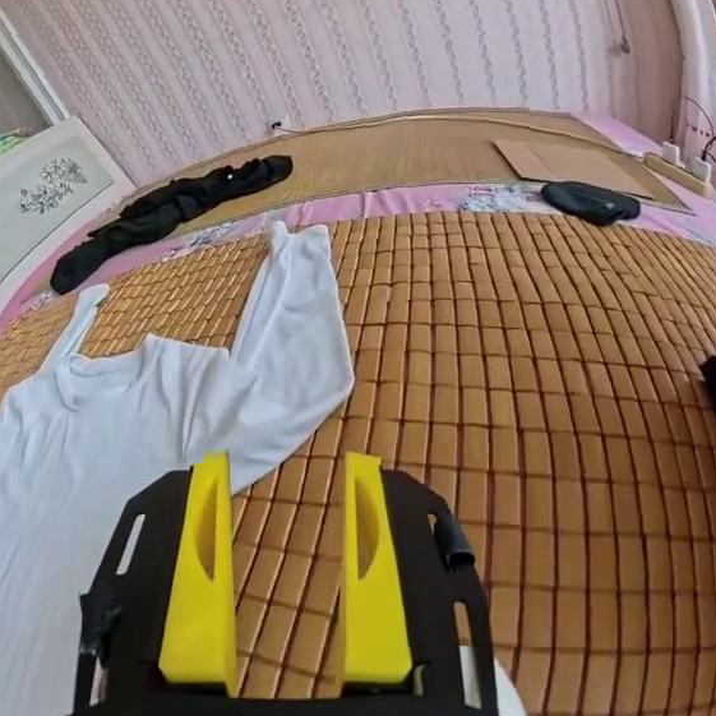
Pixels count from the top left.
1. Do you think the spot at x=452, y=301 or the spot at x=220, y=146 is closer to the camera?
the spot at x=452, y=301
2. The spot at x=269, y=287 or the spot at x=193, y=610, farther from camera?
the spot at x=269, y=287
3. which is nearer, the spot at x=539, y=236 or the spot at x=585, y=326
the spot at x=585, y=326
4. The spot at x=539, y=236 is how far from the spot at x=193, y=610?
approx. 54.7 centimetres
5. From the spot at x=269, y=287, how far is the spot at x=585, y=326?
approx. 36.1 centimetres
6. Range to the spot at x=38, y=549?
approx. 24.5 centimetres
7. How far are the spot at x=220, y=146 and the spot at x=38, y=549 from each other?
approx. 166.2 centimetres
